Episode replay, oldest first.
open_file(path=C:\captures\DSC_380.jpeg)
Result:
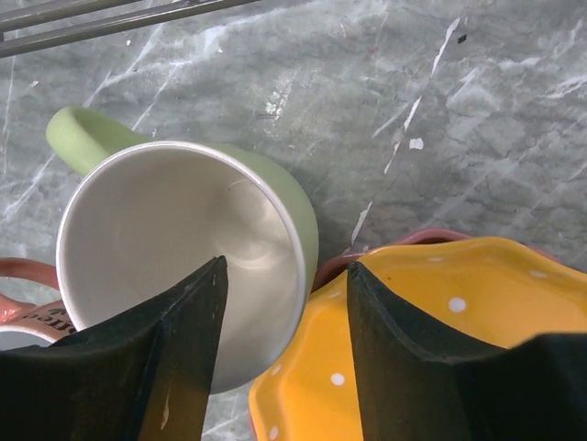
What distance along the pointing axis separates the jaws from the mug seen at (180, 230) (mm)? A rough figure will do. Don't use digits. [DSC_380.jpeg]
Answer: thirty-three millimetres
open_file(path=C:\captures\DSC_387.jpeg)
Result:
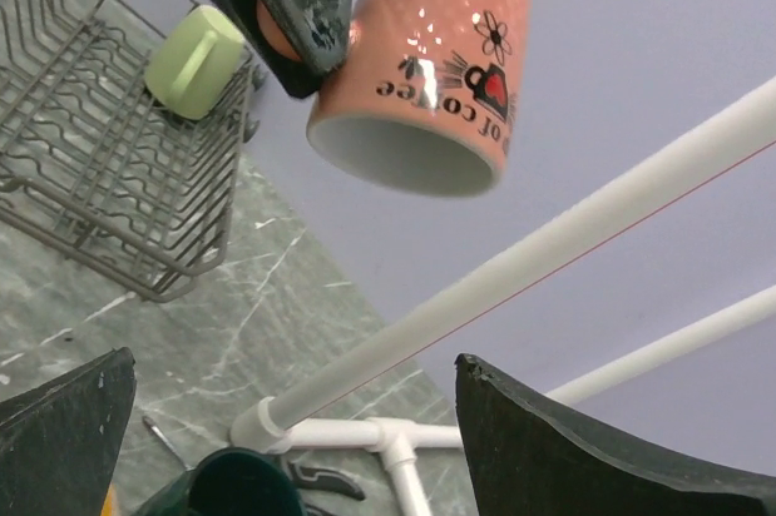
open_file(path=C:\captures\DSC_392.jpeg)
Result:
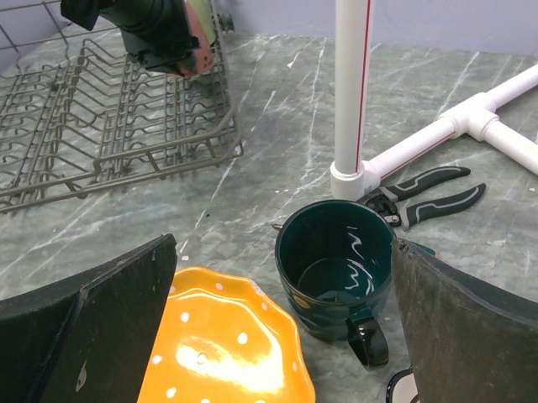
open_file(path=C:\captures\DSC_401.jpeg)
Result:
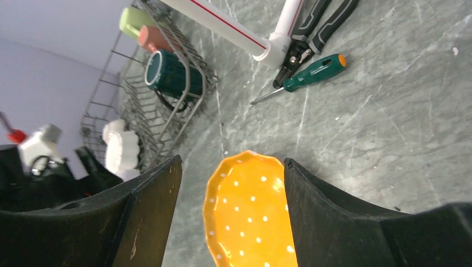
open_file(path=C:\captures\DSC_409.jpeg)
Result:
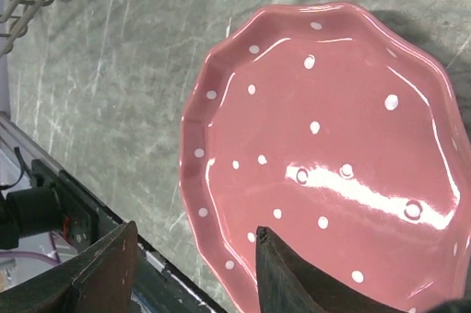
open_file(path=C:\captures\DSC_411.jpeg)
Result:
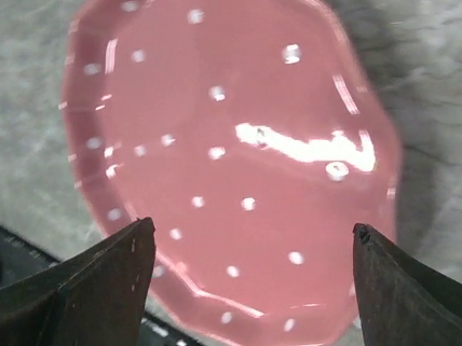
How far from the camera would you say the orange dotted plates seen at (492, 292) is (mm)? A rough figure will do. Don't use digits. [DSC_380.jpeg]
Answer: one hundred seventy-nine millimetres
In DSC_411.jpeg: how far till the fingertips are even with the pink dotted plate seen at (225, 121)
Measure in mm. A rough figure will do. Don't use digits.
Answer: seventy-six millimetres
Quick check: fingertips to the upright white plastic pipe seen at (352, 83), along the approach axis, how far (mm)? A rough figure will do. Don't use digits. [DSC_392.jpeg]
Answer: one hundred fifty-nine millimetres
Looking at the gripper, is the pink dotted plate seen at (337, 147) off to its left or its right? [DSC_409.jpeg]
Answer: right
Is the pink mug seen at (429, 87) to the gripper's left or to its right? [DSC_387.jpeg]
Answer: right
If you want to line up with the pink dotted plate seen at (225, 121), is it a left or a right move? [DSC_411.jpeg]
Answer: left
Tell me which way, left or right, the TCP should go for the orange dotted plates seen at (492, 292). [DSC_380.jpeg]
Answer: right
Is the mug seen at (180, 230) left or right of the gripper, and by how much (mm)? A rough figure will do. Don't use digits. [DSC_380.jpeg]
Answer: left: fifty millimetres
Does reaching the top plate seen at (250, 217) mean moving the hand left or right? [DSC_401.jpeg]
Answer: right
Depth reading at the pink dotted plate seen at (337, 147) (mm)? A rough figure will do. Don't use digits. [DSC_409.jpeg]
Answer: two hundred twelve millimetres
